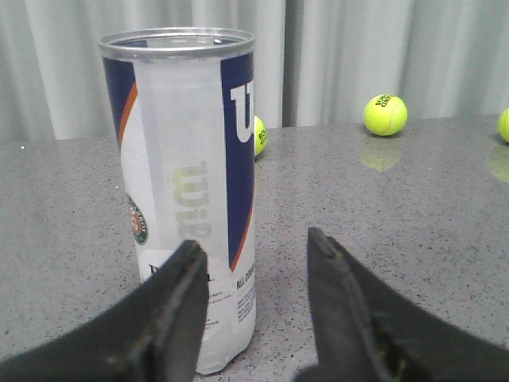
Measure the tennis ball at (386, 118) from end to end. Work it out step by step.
Real span ≈ 6.3 cm
Opposite edges: (386, 95), (386, 135)
Apparent span = 135 − 95 = 40 px
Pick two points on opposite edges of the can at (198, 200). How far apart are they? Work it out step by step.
Real span ≈ 6.7 cm
Opposite edges: (129, 201), (252, 200)
Apparent span = √((252 − 129)² + (201 − 200)²) = 123 px
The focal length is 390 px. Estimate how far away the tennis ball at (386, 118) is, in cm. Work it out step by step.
Depth = focal length × real span ÷ apparent span = 390 × 6.3 ÷ 40 = 61.4 cm
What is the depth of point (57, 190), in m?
0.486
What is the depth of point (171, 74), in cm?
16.7
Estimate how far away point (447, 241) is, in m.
0.387
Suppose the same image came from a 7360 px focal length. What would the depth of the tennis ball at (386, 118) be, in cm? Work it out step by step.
Depth = focal length × real span ÷ apparent span = 7360 × 6.3 ÷ 40 = 1159.2 cm
